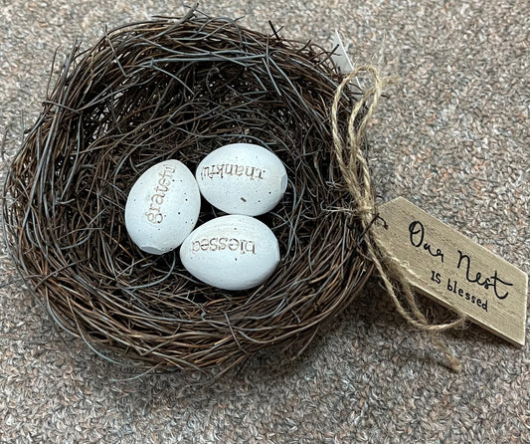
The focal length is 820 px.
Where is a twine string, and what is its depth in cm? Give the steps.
Position in the image: (367, 206)
Edges: (340, 84), (456, 370)
Size in the image = sqrt((456 - 340)^2 + (370 - 84)^2) = 309 px
Real size: about 11.2 cm
Depth = focal length * real size / size in the image = 820 * 11.2 / 309 = 29.7 cm
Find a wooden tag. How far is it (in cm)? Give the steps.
Position in the image: (455, 269)
Edges: (380, 211), (525, 323)
Size in the image = sqrt((525 - 380)^2 + (323 - 211)^2) = 183 px
Real size: about 7.3 cm
Depth = focal length * real size / size in the image = 820 * 7.3 / 183 = 32.7 cm
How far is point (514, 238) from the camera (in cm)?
35.9
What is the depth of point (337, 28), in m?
0.400
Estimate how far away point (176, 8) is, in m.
0.402
